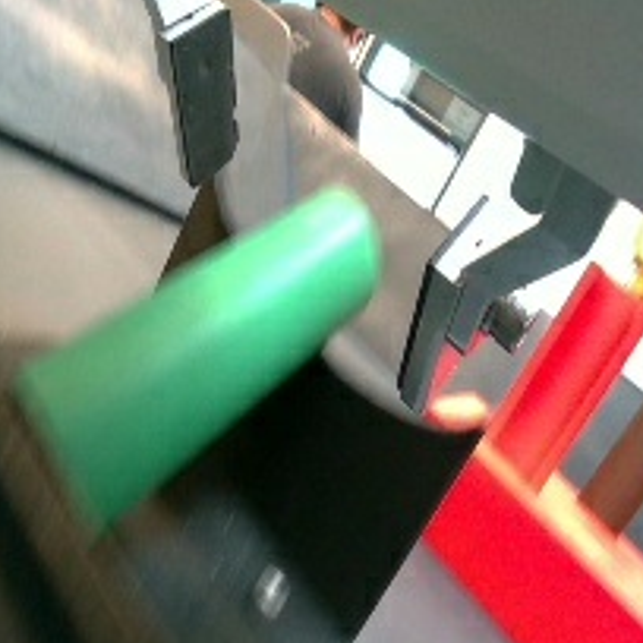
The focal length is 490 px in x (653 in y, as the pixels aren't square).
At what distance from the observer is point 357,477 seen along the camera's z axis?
0.504ft

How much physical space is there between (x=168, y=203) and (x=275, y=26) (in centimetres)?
116.5

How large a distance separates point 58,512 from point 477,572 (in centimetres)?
24.4

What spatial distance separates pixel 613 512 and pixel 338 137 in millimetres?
447

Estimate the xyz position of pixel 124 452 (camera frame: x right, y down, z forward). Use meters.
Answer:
(-0.040, 0.020, 0.096)

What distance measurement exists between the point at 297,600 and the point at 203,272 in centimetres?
8.2

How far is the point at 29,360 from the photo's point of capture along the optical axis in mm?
144

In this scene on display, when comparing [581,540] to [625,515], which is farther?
[625,515]

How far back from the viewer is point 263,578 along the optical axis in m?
0.138

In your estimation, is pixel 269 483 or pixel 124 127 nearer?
pixel 269 483

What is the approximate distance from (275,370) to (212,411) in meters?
0.021

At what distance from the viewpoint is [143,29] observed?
1.367 feet

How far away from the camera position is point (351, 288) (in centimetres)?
14.8

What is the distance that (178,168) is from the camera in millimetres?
432

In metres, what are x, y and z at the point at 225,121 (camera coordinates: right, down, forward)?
(-0.031, -0.049, 0.160)

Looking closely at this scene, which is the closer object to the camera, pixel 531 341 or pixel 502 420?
pixel 502 420

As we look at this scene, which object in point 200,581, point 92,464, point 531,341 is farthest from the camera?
point 531,341

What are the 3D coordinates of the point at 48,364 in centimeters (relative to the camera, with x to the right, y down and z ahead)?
(-5.6, 0.6, 9.6)

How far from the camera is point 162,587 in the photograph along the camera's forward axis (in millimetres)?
116

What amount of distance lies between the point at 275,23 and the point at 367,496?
146.5 centimetres

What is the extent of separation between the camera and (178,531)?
135mm

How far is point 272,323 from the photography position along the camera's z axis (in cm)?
12.7

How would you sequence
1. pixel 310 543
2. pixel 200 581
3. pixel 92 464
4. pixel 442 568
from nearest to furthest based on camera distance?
pixel 92 464, pixel 200 581, pixel 310 543, pixel 442 568
